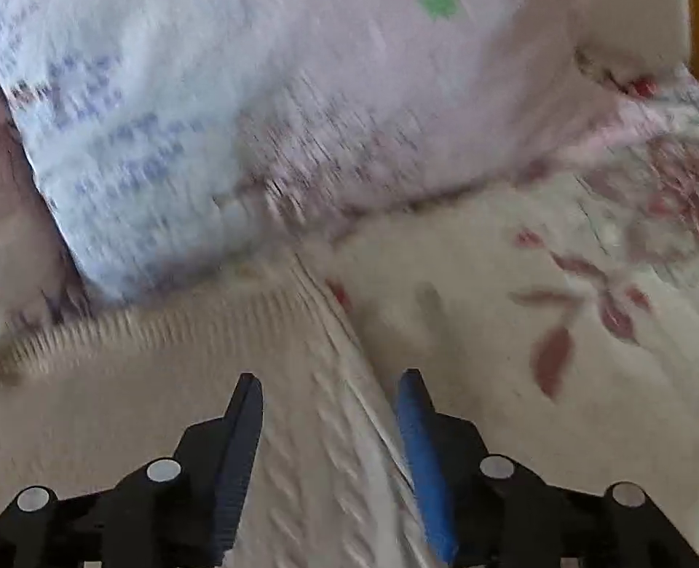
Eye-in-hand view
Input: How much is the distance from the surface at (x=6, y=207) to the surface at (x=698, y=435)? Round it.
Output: Straight line: 45cm.
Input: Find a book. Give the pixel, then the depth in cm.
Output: I can't answer that: there isn't a book in the photo.
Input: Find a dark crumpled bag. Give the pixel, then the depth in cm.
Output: I don't see a dark crumpled bag.
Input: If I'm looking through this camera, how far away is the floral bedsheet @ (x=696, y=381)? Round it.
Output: Estimated at 15cm.
